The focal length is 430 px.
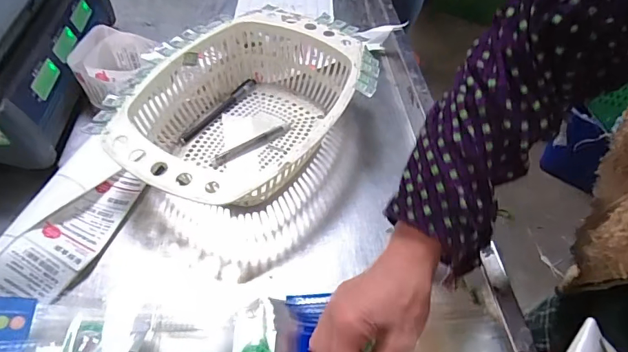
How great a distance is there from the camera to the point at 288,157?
0.420m

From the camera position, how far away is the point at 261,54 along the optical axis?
600mm

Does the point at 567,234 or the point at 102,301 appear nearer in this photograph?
the point at 102,301

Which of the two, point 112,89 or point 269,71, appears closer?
point 112,89

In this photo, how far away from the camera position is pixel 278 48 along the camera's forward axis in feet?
2.080

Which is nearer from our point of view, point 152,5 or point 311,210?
point 311,210

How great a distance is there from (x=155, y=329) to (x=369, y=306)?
203 mm

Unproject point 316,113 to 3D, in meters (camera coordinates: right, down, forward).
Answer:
(0.003, -0.085, 0.586)

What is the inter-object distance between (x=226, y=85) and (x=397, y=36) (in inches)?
11.17

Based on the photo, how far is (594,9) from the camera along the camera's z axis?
0.279 m

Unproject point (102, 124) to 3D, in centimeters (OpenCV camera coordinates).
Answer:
(-21.7, -5.3, 44.3)

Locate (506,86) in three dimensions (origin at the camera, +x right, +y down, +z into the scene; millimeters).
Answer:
(146, -68, 329)

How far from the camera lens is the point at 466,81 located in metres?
0.356

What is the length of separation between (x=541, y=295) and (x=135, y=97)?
4.283 ft

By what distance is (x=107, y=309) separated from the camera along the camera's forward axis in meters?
0.407

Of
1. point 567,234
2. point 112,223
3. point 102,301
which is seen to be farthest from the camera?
point 567,234

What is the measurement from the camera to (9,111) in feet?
1.471

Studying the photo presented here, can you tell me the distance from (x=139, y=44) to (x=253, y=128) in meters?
0.197

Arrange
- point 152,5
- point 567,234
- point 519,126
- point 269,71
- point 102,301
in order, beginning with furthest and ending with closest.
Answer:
point 567,234 → point 152,5 → point 269,71 → point 102,301 → point 519,126

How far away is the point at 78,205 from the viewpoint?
0.472m

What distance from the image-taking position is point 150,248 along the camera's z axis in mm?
469

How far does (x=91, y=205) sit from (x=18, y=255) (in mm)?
92

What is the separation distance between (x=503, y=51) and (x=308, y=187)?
0.272 metres
